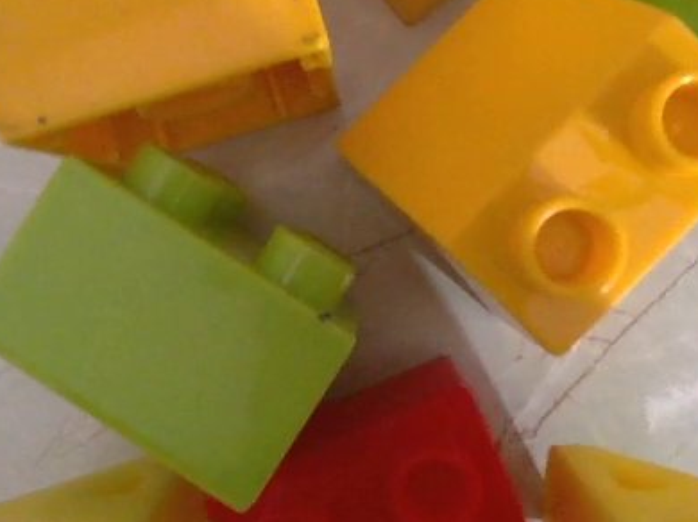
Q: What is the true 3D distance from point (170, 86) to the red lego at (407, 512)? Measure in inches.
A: I get 1.9 in.
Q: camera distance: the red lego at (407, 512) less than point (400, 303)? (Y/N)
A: Y
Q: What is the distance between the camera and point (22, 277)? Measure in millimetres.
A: Its depth is about 64 mm.
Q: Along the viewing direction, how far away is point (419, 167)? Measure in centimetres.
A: Point (419, 167) sits about 7.2 cm away.
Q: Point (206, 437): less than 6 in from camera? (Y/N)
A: Y
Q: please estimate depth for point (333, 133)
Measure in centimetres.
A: I'd estimate 9.4 cm.
